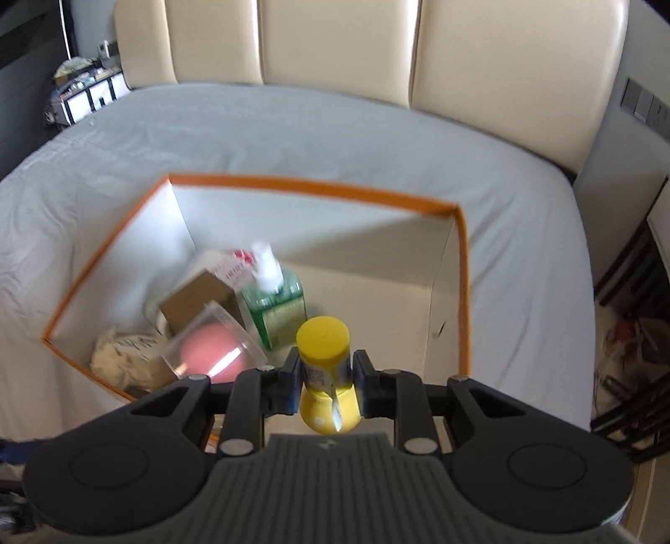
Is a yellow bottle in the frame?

yes

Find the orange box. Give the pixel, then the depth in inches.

462,293, 7.9 inches

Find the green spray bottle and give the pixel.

276,307

